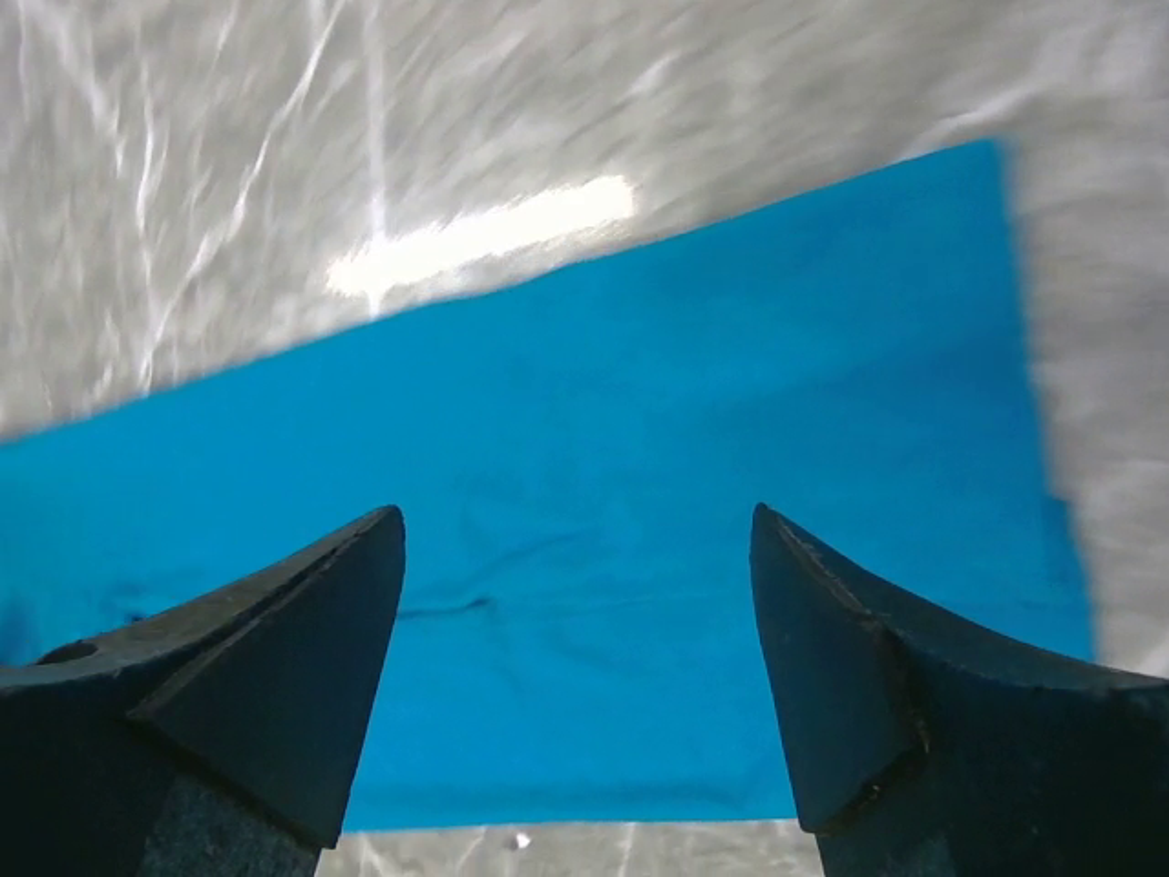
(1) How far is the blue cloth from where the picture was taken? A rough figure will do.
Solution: Estimated at 25cm.
